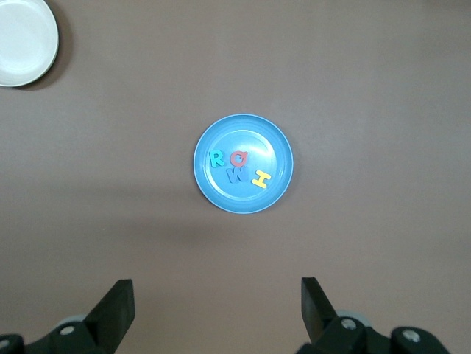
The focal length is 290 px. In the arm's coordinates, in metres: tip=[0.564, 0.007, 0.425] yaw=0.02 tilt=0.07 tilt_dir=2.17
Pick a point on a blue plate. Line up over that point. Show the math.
Blue plate: at (242, 197)
Where the gripper would land: (237, 195)
Gap right in the image ≈ 0.010 m
Gap up in the image ≈ -0.004 m
Image right, in the arm's axes = (cos(yaw), sin(yaw)) = (cos(0.02), sin(0.02)) = (1.000, 0.020)
Image up, in the arm's axes = (-sin(yaw), cos(yaw)) = (-0.020, 1.000)
Move = gap right * image right + gap up * image up = 0.010 * (1.000, 0.020) + (-0.004) * (-0.020, 1.000) = (0.010, -0.004) m
New position = tip + move = (0.564, 0.007) + (0.010, -0.004) = (0.574, 0.003) m
Length of the move = sqrt(0.010^2 + (-0.004)^2) = 0.011 m
Lined up before moving (within 0.02 m)? 0.011 < 0.02, so yes
